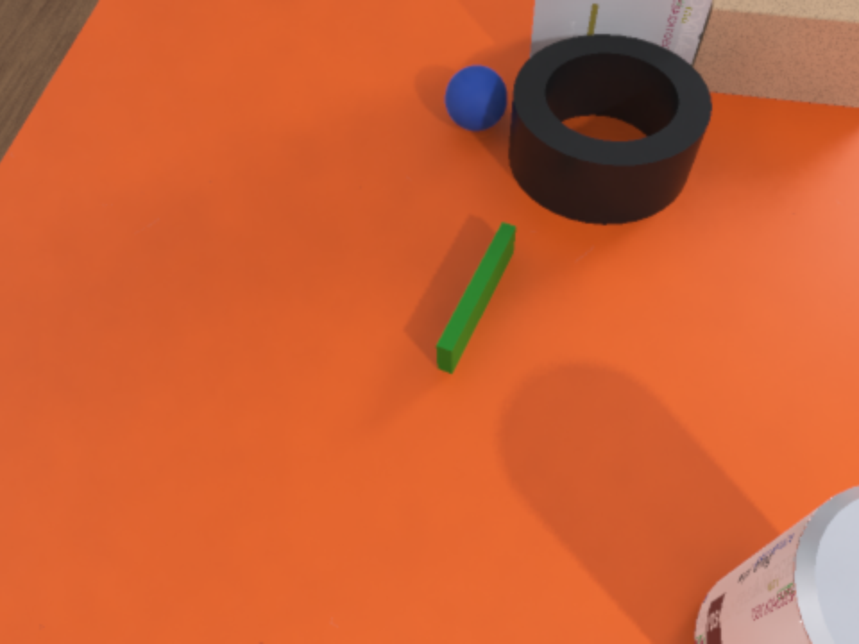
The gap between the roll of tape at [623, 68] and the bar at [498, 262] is 39 millimeters.
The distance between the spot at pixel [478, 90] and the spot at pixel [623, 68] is 90 millimeters.
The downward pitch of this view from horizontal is 57°.
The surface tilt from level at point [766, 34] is 90°.
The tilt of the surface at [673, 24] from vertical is 0°.
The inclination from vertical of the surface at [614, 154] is 90°.
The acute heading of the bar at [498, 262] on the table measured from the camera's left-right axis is 65°.
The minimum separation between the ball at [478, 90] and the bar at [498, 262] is 86 millimeters.
